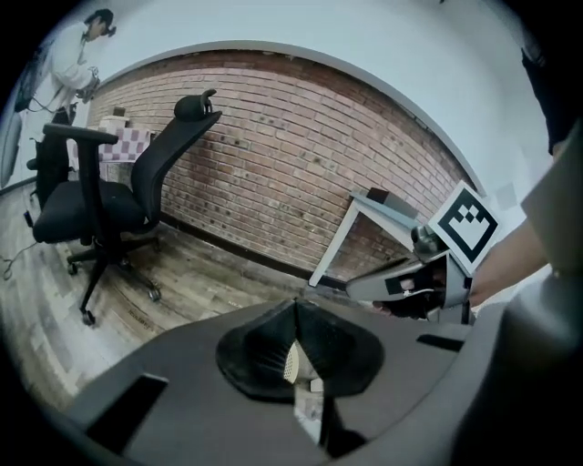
**Question:** Which of these two is further from the camera: the spot at (219, 204), the spot at (386, 144)? Tell me briefly.
**Answer:** That would be the spot at (219, 204).

**Question:** Give me the range from the camera to the brick wall at (301, 156). Tell me briefly.
**Answer:** Somewhere near 74.8 cm.

**Question:** Where along the depth axis is the spot at (311, 237), counting from the camera? Tell me briefly.
**Answer:** Somewhere near 94.5 cm.

**Question:** Find the distance between the spot at (294, 177) and the camera. Tell me briefly.
**Answer:** The depth is 80.0 cm.

